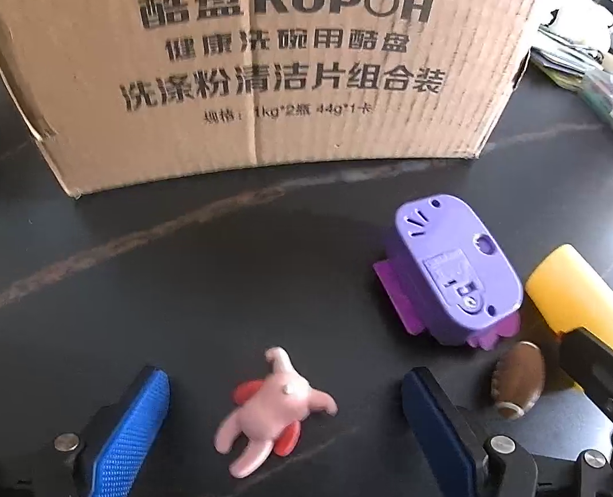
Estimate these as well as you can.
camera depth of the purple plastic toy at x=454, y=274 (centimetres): 11.7
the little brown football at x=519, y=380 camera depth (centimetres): 10.6
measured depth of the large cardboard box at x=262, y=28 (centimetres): 10.9
